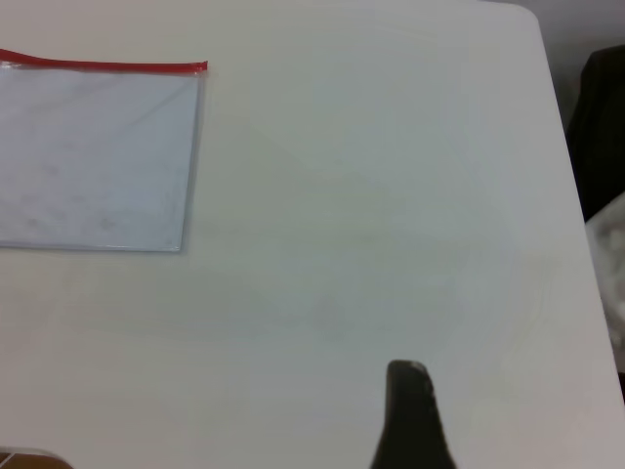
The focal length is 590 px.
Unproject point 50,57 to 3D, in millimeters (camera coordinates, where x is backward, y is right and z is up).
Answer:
(-653, -280, 199)

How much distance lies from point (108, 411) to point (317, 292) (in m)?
0.19

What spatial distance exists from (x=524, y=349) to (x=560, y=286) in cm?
7.4

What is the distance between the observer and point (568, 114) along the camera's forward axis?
102.0cm

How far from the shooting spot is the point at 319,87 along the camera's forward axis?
2.137ft

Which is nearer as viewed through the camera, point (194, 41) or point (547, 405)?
point (547, 405)

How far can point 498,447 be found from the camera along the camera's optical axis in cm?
46.1

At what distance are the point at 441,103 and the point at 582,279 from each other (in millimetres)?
237

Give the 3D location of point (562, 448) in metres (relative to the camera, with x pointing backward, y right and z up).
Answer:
(-0.463, 0.197, -0.162)

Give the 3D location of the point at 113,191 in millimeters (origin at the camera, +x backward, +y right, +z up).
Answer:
(-565, -183, 45)

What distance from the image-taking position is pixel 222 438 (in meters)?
0.45

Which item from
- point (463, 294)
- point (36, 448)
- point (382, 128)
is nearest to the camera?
point (36, 448)

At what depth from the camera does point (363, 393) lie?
477 millimetres

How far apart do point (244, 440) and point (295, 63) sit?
0.41m

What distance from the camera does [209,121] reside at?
0.62 metres

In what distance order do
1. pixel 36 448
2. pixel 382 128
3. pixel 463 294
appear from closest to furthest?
pixel 36 448 → pixel 463 294 → pixel 382 128

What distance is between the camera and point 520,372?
49.4 cm

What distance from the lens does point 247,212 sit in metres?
0.56

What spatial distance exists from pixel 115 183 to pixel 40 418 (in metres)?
0.22

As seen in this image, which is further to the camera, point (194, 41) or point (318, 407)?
point (194, 41)

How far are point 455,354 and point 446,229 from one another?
0.12 metres

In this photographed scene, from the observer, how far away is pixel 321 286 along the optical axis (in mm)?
525

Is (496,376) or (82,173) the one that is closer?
(496,376)
